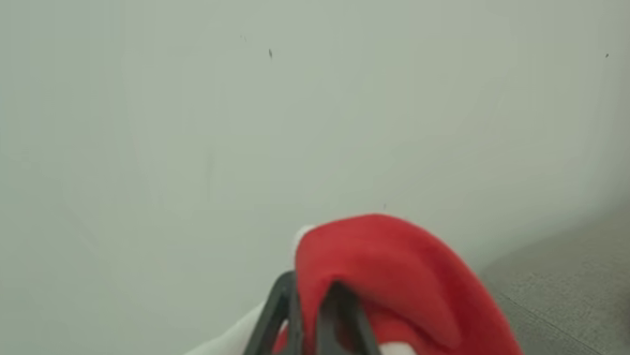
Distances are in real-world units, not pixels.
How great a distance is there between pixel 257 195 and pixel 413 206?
236 millimetres

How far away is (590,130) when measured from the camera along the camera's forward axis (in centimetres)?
85.6

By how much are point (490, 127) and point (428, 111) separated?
11.8 cm

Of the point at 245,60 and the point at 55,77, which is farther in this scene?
the point at 245,60

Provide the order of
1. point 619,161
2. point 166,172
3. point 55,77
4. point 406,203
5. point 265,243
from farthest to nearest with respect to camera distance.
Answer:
point 619,161
point 406,203
point 265,243
point 166,172
point 55,77

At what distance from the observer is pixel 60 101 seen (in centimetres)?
49.9

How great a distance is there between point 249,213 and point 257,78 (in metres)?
0.15

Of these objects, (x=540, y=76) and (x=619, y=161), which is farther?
(x=619, y=161)

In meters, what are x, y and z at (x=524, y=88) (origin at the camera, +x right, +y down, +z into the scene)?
(0.298, -0.124, 0.769)

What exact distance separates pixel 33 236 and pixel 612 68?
2.754ft

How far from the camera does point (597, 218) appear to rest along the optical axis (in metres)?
0.94

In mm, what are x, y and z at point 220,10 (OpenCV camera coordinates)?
(-94, -164, 550)

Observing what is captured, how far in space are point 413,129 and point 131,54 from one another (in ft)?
1.18

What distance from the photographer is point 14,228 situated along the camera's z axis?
50.0cm

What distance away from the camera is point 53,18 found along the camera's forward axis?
481mm

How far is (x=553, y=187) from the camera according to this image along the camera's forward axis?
863 mm

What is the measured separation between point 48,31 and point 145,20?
8.7 centimetres

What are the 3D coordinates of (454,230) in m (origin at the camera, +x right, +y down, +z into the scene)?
(0.212, 0.080, 0.782)

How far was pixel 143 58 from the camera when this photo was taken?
52.5cm

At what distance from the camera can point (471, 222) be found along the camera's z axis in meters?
0.80

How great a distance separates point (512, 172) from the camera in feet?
2.66

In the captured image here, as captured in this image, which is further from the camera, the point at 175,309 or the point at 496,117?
the point at 496,117

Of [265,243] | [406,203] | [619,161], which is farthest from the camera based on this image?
[619,161]
